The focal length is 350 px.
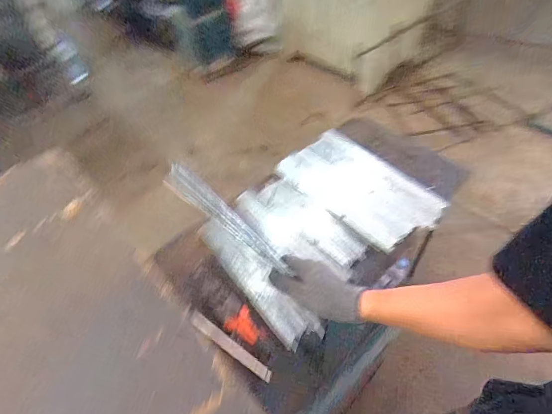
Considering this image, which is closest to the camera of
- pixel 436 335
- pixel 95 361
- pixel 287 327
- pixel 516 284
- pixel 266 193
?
pixel 516 284

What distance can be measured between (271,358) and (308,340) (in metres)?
0.077

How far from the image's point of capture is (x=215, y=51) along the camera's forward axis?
2089mm

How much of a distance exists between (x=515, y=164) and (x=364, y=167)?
1.279m

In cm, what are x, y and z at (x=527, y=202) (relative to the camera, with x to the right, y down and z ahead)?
(122.8, -2.0, 169.6)

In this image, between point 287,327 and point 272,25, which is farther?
point 272,25

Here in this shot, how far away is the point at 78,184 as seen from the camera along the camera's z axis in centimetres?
72.8

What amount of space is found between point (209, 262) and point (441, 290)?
1.566 ft

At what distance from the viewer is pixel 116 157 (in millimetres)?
1928

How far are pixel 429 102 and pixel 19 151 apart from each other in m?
2.340

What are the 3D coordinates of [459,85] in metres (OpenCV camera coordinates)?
(1.295, -0.858, 2.454)

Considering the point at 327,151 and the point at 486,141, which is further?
the point at 486,141

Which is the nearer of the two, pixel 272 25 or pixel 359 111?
pixel 359 111

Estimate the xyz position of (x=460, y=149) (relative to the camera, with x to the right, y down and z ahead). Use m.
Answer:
(1.002, -0.313, 1.894)

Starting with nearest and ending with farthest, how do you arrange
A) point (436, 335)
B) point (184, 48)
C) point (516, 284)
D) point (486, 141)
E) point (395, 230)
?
point (516, 284), point (436, 335), point (395, 230), point (486, 141), point (184, 48)

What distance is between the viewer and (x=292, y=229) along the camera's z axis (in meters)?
0.818

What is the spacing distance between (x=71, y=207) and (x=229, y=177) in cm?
142.4

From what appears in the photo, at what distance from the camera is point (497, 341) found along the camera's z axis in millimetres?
398

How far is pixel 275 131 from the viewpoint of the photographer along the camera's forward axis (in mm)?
2129

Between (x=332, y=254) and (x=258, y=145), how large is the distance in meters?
1.425

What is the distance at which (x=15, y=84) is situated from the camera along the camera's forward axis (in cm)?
182.2

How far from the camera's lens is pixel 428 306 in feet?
1.496

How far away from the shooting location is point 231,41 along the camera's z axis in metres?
2.270
